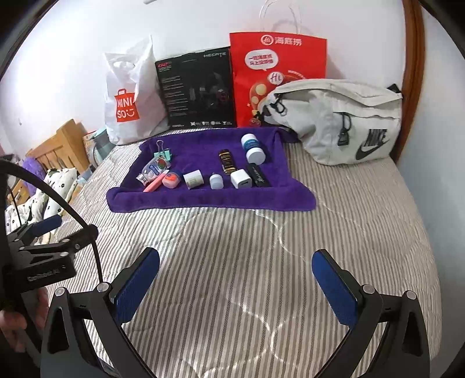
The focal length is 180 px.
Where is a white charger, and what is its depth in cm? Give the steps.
Pixel: (241, 178)
Edge pixels: (230, 179), (250, 178)
Span in the image = sqrt((250 - 230)**2 + (179 - 178)**2) = 20 px
Physical span ~ 3.6 cm
Distance from the camera = focal length * physical span / span in the image = 180 * 3.6 / 20 = 32.4 cm
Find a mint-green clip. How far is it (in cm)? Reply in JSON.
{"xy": [163, 154], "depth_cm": 39.5}
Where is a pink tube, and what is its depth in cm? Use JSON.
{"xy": [155, 182], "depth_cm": 33.8}
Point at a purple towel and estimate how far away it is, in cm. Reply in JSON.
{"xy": [203, 200], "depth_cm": 29.3}
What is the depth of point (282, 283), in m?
0.212
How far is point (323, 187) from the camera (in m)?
0.317
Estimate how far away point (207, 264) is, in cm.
24.0
